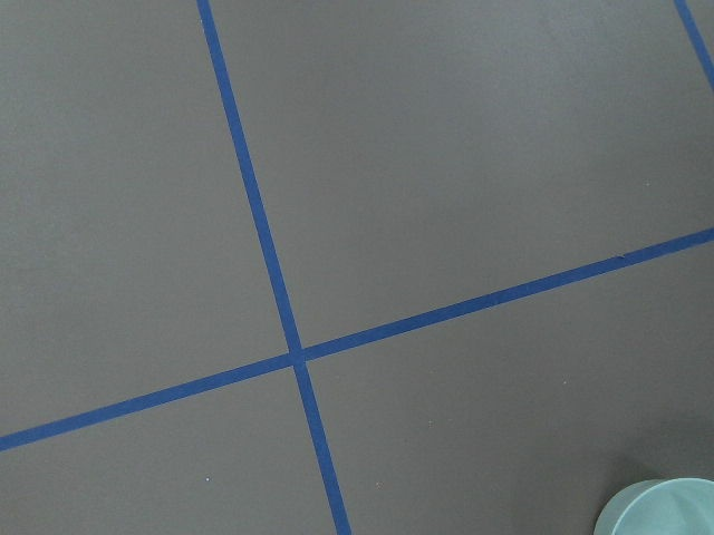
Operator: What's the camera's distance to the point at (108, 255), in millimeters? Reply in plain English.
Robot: The scene depth at the point at (108, 255) is 414 millimeters.
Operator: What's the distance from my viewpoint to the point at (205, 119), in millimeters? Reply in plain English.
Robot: The z-distance from the camera to the point at (205, 119) is 431 millimeters.
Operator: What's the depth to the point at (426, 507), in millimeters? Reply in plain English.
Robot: The camera is separated from the point at (426, 507) by 387 millimeters.
